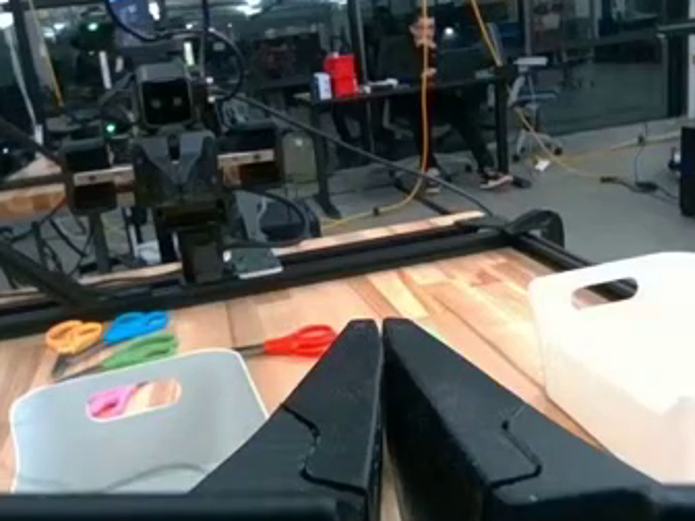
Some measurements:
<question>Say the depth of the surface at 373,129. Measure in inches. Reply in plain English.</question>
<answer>The surface at 373,129 has a depth from the camera of 141.9 in.</answer>
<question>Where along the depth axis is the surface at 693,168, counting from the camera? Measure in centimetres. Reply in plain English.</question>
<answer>Seen from the camera, the surface at 693,168 lies at a depth of 314.9 cm.</answer>
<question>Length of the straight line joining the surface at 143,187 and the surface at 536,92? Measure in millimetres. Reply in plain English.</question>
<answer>Between the surface at 143,187 and the surface at 536,92, the distance is 3960 mm.</answer>
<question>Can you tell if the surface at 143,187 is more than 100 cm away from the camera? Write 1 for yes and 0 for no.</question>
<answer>0</answer>
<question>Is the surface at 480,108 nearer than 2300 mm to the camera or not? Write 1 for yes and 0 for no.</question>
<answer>0</answer>
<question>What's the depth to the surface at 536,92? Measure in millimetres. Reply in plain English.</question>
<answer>In this image, the depth of the surface at 536,92 is roughly 4168 mm.</answer>
